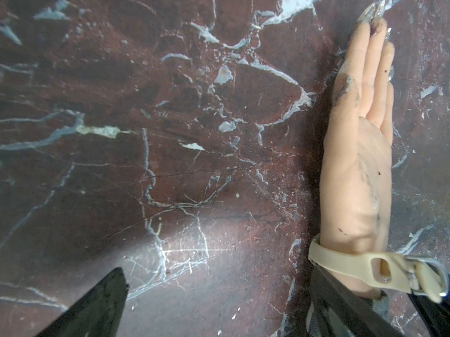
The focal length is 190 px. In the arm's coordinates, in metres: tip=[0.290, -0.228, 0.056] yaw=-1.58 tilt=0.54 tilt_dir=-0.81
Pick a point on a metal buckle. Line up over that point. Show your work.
Metal buckle: pixel (429, 260)
Spot straight below the gripper: (193, 239)
Error right in the image: about 0.133 m
Error up in the image: about -0.007 m
Image right, in the arm's axes = (cos(yaw), sin(yaw)) = (cos(-1.58), sin(-1.58)) = (-0.009, -1.000)
Image up, in the arm's axes = (-sin(yaw), cos(yaw)) = (1.000, -0.009)
Move = error right * image right + error up * image up = 0.133 * (-0.009, -1.000) + (-0.007) * (1.000, -0.009) = (-0.008, -0.133) m
Goal = tip + move = (0.290, -0.228) + (-0.008, -0.133) = (0.282, -0.361) m
Distance to move = sqrt((-0.008)^2 + (-0.133)^2) = 0.133 m
Lined up already (within 0.02 m)? 0.133 >= 0.02, so no
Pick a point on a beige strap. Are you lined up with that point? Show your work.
Beige strap: pixel (412, 277)
Spot straight below the gripper: (193, 239)
Error right in the image: about 0.122 m
Error up in the image: about -0.017 m
Image right, in the arm's axes = (cos(yaw), sin(yaw)) = (cos(-1.58), sin(-1.58)) = (-0.009, -1.000)
Image up, in the arm's axes = (-sin(yaw), cos(yaw)) = (1.000, -0.009)
Move = error right * image right + error up * image up = 0.122 * (-0.009, -1.000) + (-0.017) * (1.000, -0.009) = (-0.018, -0.122) m
Goal = tip + move = (0.290, -0.228) + (-0.018, -0.122) = (0.272, -0.350) m
Distance to move = sqrt((-0.018)^2 + (-0.122)^2) = 0.123 m
Lined up (within 0.02 m)? 0.123 >= 0.02, so no
